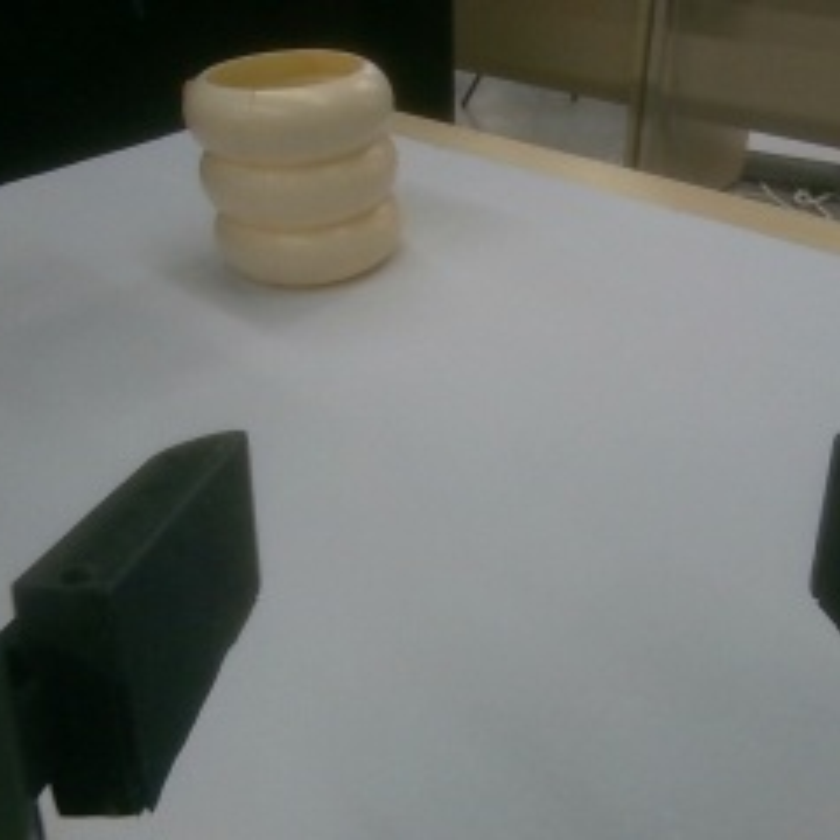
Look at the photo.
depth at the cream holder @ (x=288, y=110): 34 cm
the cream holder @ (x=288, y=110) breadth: 10 cm
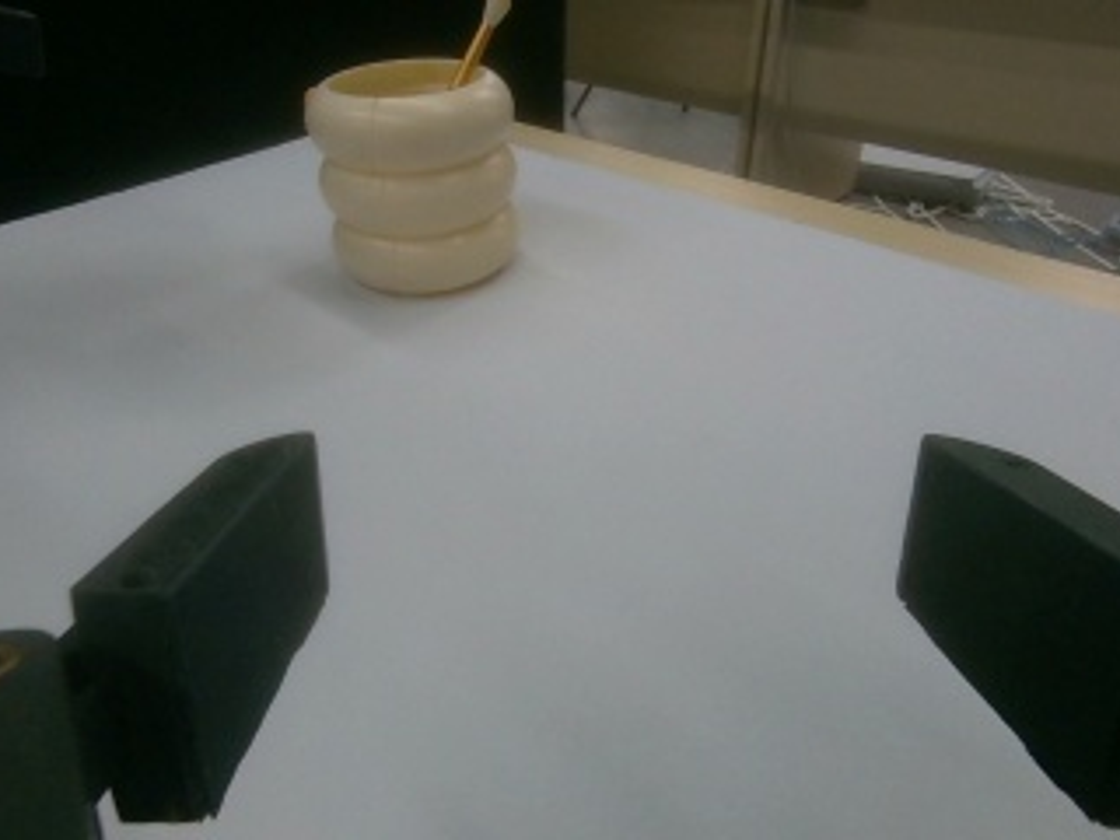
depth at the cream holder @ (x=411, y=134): 34 cm
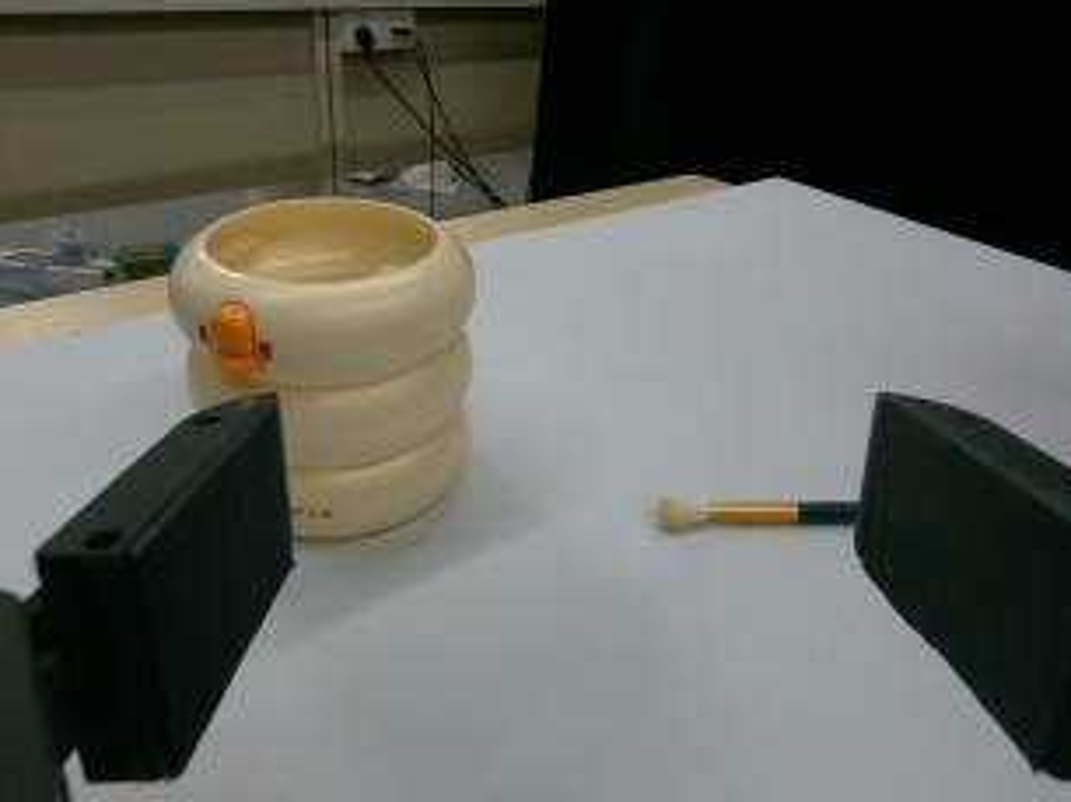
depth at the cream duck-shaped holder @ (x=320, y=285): 23 cm
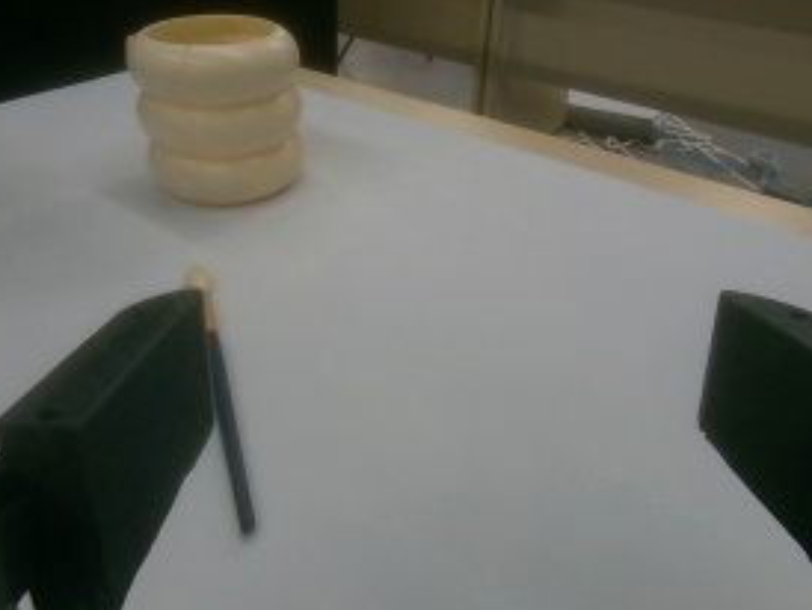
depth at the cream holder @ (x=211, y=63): 36 cm
